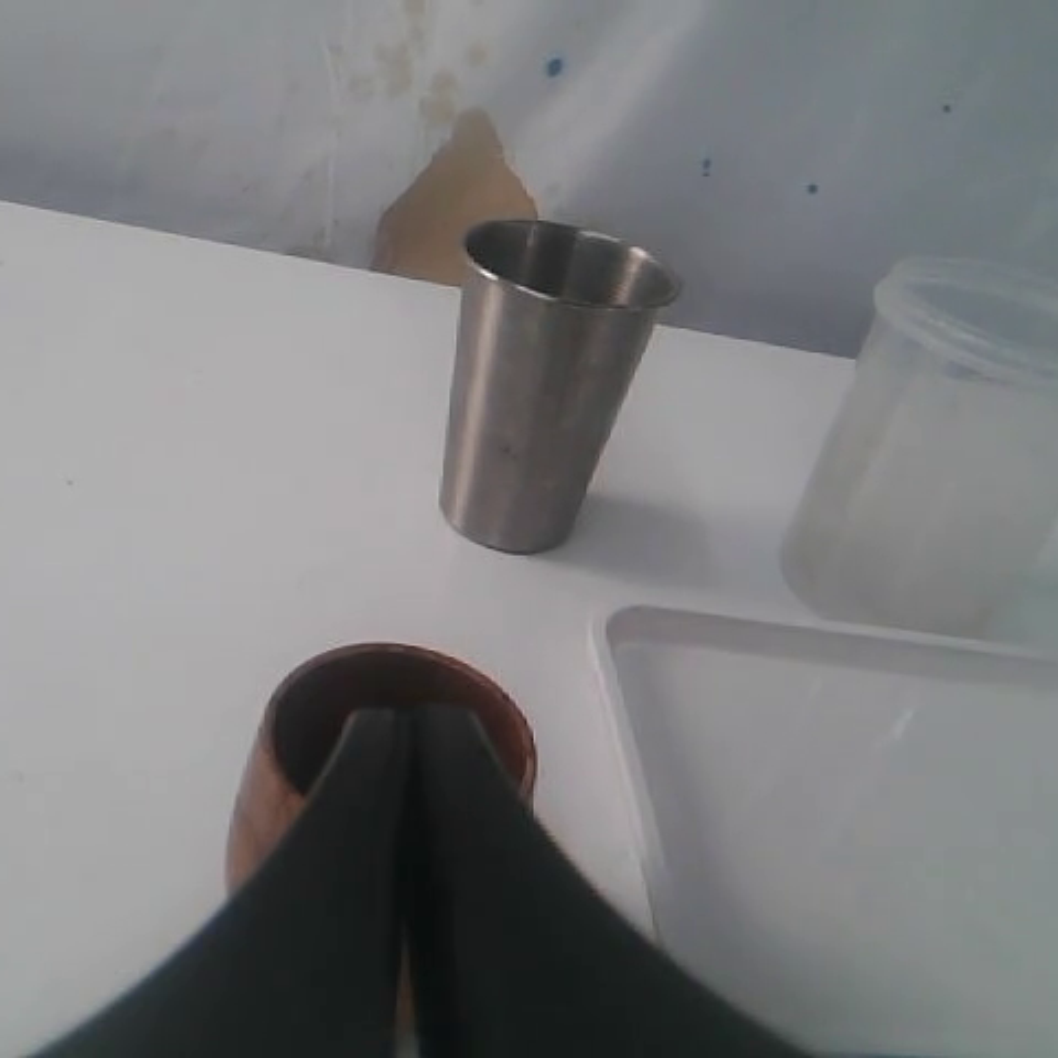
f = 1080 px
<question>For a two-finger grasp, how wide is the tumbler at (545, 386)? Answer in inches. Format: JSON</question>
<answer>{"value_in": 2.8}</answer>
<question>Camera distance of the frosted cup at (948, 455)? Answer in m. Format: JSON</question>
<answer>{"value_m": 0.419}</answer>
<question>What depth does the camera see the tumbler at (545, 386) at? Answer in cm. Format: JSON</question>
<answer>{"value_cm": 41.8}</answer>
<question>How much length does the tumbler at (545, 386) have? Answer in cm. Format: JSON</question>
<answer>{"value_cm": 14.1}</answer>
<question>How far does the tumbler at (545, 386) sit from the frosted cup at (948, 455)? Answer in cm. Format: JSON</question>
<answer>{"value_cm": 15.6}</answer>
